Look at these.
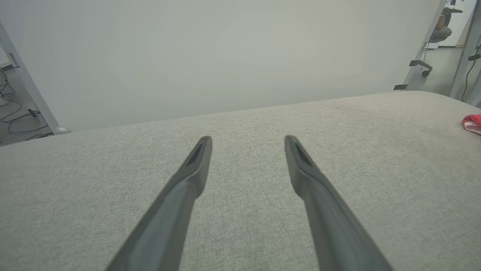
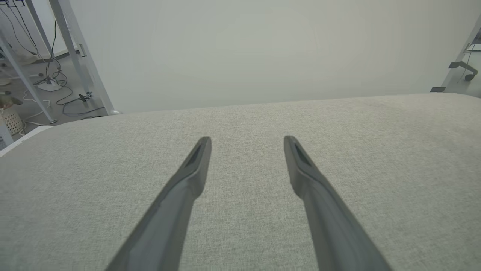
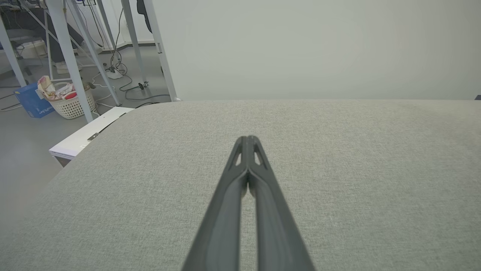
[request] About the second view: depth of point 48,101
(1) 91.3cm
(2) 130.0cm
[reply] 2
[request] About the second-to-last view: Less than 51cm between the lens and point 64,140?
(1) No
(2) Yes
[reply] 2
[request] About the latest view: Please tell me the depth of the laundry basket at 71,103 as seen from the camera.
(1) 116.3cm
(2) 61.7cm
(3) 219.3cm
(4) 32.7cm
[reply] 1
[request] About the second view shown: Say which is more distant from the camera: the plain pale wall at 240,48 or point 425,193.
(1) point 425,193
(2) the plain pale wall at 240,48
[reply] 2
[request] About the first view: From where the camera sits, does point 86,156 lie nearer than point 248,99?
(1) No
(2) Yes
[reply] 2
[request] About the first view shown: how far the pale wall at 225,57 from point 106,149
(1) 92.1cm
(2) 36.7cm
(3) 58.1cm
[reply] 2
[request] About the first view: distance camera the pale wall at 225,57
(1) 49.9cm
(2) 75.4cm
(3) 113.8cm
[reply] 1
